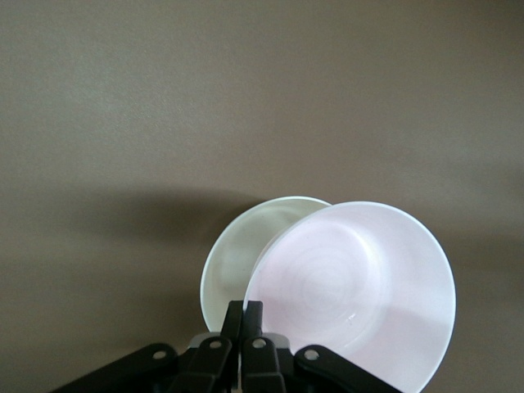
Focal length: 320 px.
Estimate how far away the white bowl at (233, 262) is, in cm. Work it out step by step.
True span: about 10.5 cm
Opposite edges: (201, 303), (295, 196)
Span in pixels = sqrt((295 - 201)^2 + (303 - 196)^2) = 142 px
Depth = focal length * true span / span in pixels = 320 * 10.5 / 142 = 23.7 cm
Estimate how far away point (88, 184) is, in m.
0.204
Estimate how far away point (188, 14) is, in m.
0.206
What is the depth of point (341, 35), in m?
0.237
